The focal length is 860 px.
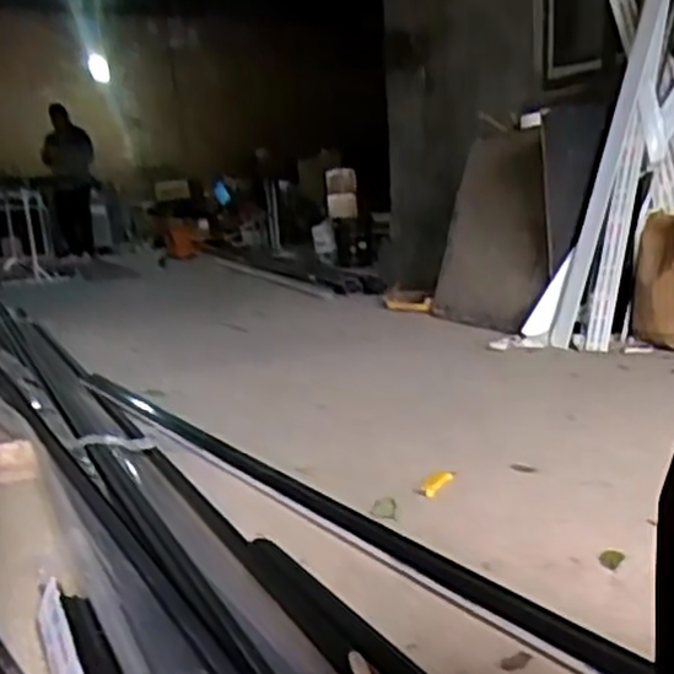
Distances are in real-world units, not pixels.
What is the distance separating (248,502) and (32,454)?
0.518 m

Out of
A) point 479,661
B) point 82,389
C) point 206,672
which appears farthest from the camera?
point 82,389

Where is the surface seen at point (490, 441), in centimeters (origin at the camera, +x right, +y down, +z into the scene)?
(36.8, 25.6, 202.8)

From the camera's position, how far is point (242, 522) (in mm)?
1555

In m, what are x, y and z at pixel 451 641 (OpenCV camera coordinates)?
(0.152, 0.406, 1.093)

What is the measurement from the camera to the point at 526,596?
1162 mm

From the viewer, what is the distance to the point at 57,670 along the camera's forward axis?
3.401 ft

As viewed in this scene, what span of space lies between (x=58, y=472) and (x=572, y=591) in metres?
1.023

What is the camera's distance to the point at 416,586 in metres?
1.237

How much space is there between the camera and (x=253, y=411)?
2501mm

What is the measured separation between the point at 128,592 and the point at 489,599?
499 millimetres

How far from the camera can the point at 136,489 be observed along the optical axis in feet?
5.391

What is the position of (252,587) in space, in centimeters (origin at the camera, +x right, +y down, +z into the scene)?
(-12.3, 36.8, 122.3)

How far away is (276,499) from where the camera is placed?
1.624 metres

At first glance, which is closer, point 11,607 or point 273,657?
point 273,657

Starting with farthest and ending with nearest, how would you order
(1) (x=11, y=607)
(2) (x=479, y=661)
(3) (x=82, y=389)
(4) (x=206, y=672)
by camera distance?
(3) (x=82, y=389) → (1) (x=11, y=607) → (2) (x=479, y=661) → (4) (x=206, y=672)

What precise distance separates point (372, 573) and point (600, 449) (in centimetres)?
81.7

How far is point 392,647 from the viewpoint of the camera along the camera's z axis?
41.98 inches

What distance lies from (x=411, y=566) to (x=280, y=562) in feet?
0.710

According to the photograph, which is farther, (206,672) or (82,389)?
(82,389)

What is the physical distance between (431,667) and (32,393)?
63.85 inches

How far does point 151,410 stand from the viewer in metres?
2.284

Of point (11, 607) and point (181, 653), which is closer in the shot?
point (181, 653)
